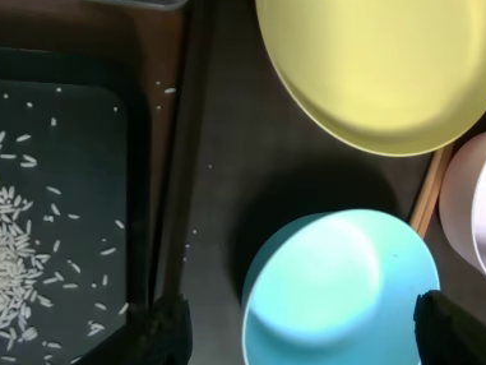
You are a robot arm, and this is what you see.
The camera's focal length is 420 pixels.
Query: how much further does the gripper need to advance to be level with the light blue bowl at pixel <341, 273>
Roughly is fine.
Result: Roughly 14 centimetres ahead of the tips.
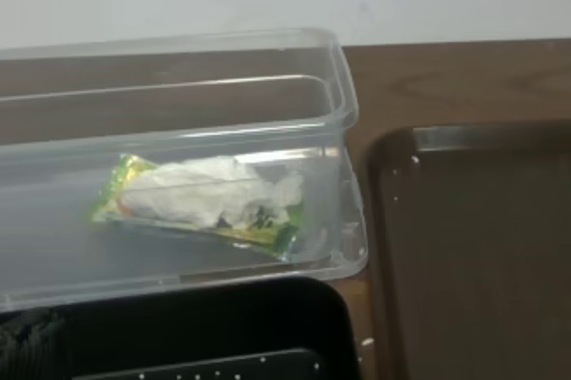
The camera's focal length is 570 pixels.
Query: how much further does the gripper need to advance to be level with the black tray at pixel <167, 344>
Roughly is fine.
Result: Roughly 13 centimetres ahead of the tips.
